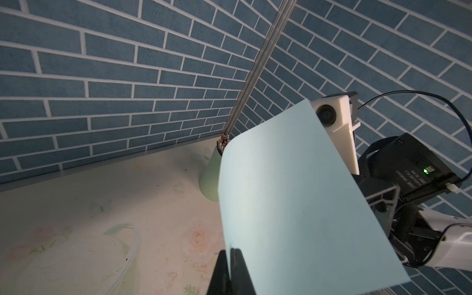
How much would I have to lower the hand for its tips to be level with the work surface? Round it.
To bring its tips level with the work surface, the hand must descend 33 centimetres.
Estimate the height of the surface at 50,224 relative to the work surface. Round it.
Measured up from the work surface, the surface at 50,224 is at 0 centimetres.
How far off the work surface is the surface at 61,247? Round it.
The surface at 61,247 is 0 centimetres above the work surface.
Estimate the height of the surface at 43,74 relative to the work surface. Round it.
Relative to the work surface, the height of the surface at 43,74 is 21 centimetres.
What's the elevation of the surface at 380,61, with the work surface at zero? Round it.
Relative to the work surface, the height of the surface at 380,61 is 51 centimetres.
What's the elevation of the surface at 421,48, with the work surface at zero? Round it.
Relative to the work surface, the height of the surface at 421,48 is 57 centimetres.
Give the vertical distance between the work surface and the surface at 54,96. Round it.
Measured up from the work surface, the surface at 54,96 is at 18 centimetres.
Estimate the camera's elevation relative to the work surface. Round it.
The lens's height over the work surface is 42 centimetres.
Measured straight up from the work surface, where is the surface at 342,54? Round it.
Measured up from the work surface, the surface at 342,54 is at 48 centimetres.
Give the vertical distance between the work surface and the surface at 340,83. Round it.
The surface at 340,83 is 42 centimetres above the work surface.
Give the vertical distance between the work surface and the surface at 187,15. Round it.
The surface at 187,15 is 37 centimetres above the work surface.
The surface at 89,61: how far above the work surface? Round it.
Measured up from the work surface, the surface at 89,61 is at 24 centimetres.
